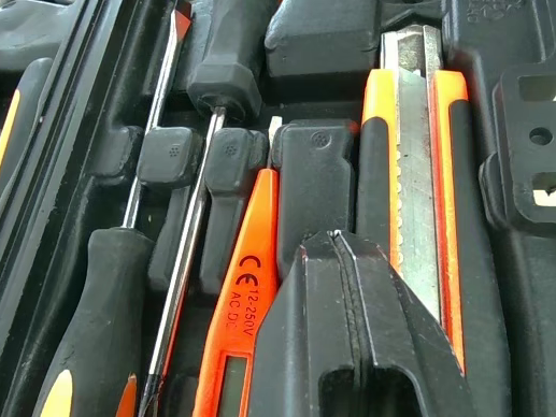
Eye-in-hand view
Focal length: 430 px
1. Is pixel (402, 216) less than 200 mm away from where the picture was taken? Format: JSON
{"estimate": true}
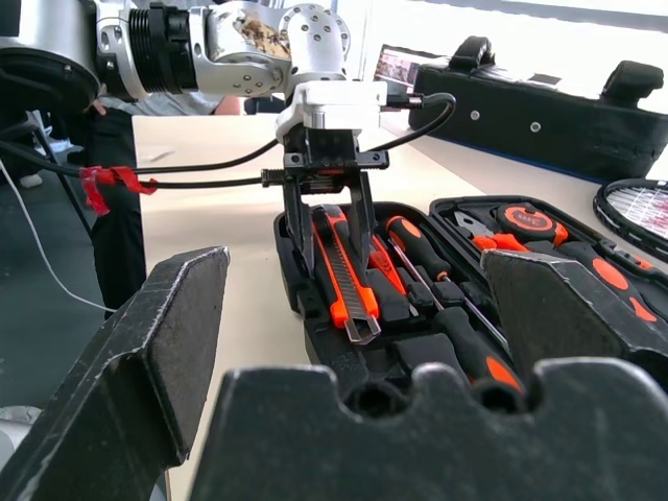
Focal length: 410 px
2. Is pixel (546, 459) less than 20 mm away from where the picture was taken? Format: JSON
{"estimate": false}
